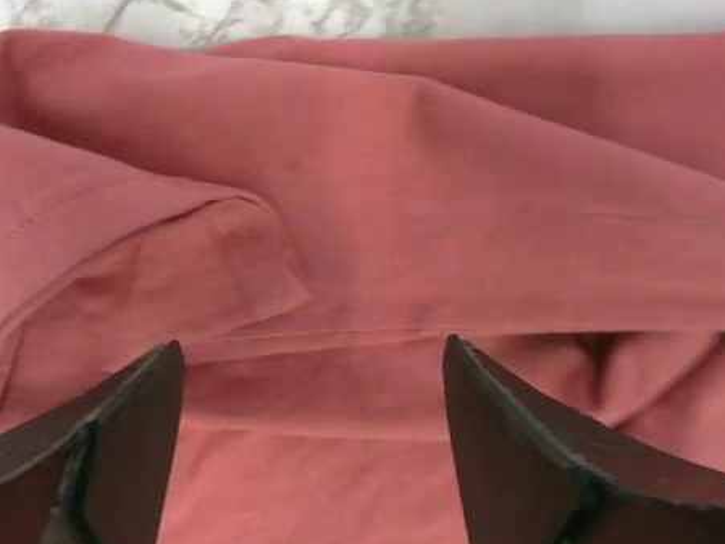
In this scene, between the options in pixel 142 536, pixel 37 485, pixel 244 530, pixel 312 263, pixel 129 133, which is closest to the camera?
pixel 37 485

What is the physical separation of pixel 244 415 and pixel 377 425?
4.6cm

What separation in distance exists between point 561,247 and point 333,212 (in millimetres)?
72

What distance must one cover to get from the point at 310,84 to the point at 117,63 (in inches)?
2.29

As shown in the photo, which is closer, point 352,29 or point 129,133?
point 129,133

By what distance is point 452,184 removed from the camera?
200mm

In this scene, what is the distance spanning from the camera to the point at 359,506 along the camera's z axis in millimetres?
236

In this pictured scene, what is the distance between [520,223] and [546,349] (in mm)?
50

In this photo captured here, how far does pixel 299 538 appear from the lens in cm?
23.4

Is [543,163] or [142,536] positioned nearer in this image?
[142,536]

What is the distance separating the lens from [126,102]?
185 mm

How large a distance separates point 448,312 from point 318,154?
0.066 metres

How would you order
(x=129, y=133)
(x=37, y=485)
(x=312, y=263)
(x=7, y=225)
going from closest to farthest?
(x=37, y=485) < (x=7, y=225) < (x=129, y=133) < (x=312, y=263)

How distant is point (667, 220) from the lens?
7.50 inches

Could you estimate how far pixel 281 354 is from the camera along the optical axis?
225mm

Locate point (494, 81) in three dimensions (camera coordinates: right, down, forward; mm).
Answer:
(42, -60, 204)

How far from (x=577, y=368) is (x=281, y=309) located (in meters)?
0.104

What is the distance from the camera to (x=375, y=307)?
0.212 m

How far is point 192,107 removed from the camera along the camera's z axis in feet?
0.623

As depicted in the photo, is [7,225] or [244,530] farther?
[244,530]

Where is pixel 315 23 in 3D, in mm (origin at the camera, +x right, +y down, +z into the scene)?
(-16, -86, 218)

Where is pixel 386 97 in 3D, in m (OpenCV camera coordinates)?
(0.007, -0.053, 0.194)

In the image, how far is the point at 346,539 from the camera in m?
0.236
